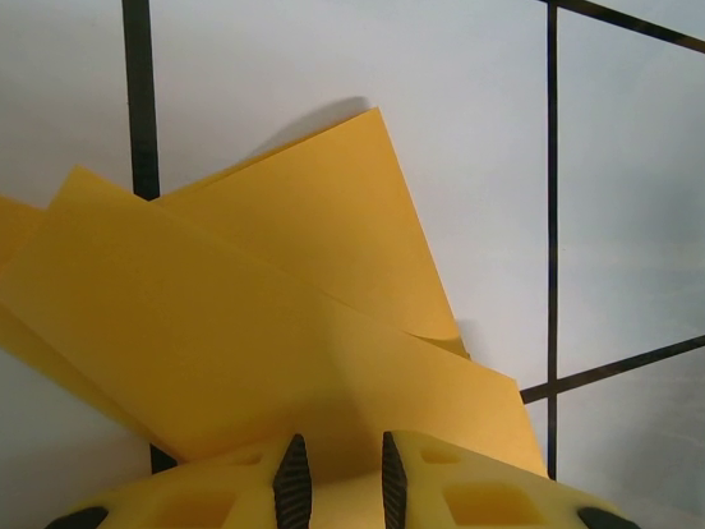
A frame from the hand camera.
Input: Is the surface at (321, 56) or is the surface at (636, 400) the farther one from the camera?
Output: The surface at (636, 400).
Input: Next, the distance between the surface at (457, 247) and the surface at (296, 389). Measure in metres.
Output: 0.049 m.
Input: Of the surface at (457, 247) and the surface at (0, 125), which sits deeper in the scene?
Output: The surface at (457, 247).
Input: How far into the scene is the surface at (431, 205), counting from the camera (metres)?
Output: 0.109 m.
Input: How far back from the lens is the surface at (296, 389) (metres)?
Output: 0.090 m.
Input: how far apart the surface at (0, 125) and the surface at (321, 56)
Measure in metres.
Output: 0.053 m.
